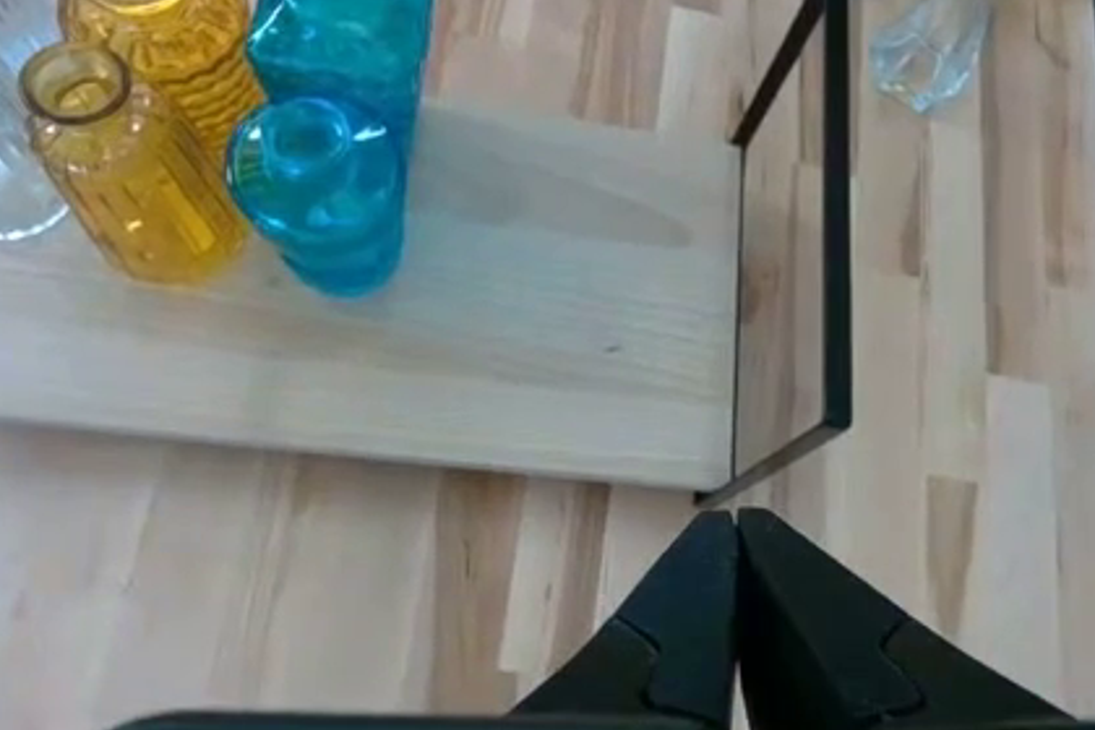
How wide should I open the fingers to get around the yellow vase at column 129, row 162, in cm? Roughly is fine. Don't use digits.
Five centimetres.
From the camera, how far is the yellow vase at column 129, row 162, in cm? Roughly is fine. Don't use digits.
Thirty-two centimetres.
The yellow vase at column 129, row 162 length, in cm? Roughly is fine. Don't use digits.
Eleven centimetres.
